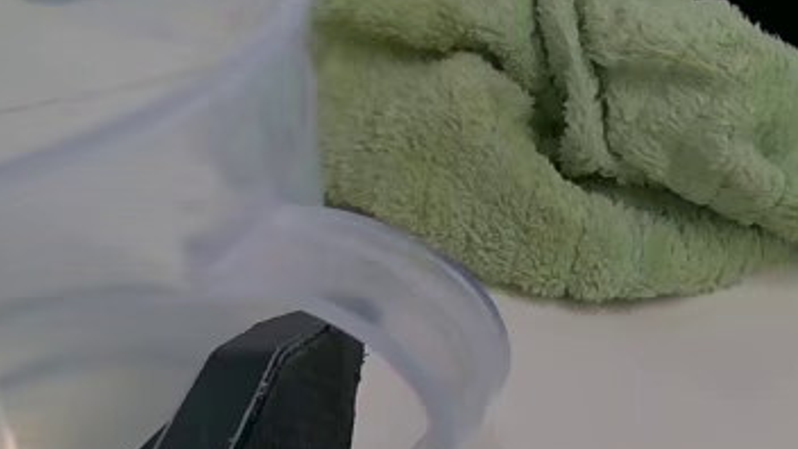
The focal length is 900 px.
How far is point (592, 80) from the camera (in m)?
0.212
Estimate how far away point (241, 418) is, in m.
0.068
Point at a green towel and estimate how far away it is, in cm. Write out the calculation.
Pixel: (635, 150)
Edge pixels: (511, 289), (726, 3)
Apparent size = sqrt((726 - 511)^2 + (289 - 3)^2) = 358 px
Actual size ≈ 8.1 cm
Distance from the camera = focal length * actual size / apparent size = 900 * 8.1 / 358 = 20.4 cm
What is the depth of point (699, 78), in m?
0.198
